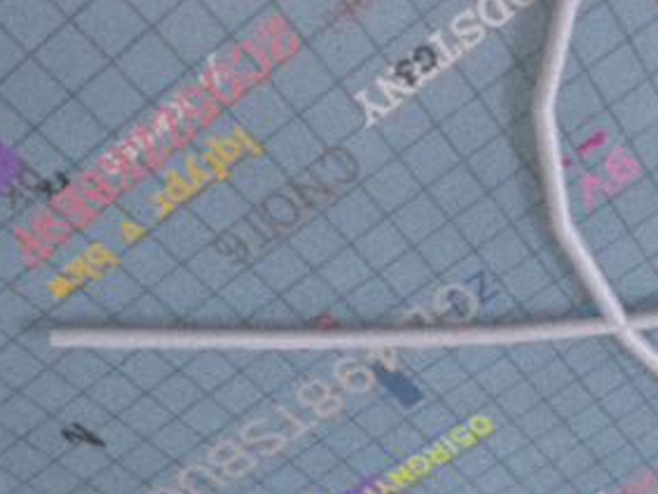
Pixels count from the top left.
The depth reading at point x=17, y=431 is 25.9 centimeters.
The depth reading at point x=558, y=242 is 24.6 centimeters.
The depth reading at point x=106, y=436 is 26.3 centimeters.
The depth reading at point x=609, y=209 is 24.6 centimeters.
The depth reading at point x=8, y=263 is 23.4 centimeters.
